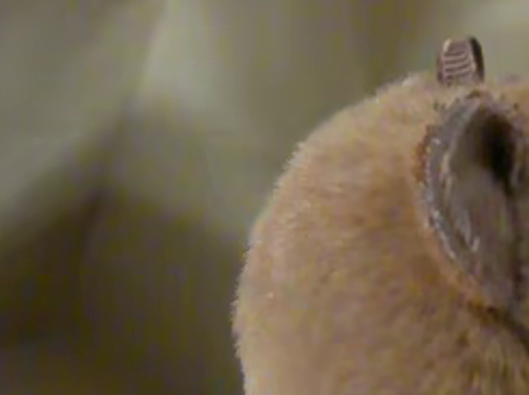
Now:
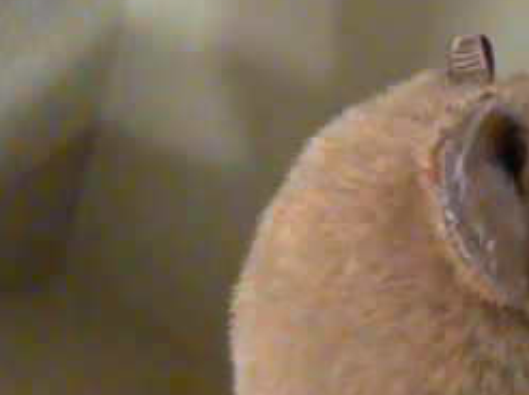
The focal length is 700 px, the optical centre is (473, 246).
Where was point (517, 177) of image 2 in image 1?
moved
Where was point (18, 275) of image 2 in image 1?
[27, 322]
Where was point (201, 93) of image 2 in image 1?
[199, 168]
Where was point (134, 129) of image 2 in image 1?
[137, 197]
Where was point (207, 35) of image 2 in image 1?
[207, 120]
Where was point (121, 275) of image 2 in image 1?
[118, 323]
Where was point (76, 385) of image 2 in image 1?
out of view
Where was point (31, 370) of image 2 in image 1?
out of view
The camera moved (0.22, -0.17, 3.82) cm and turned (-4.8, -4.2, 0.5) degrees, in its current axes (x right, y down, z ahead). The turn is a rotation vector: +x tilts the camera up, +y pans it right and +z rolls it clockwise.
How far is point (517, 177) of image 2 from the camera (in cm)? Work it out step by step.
In image 1: it moved, so can't triangulate
Depth ≈ 8.3 cm
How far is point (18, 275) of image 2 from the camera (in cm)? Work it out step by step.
In image 1: (27, 322)
Lens distortion: too large to triangulate
Depth ≈ 19.6 cm
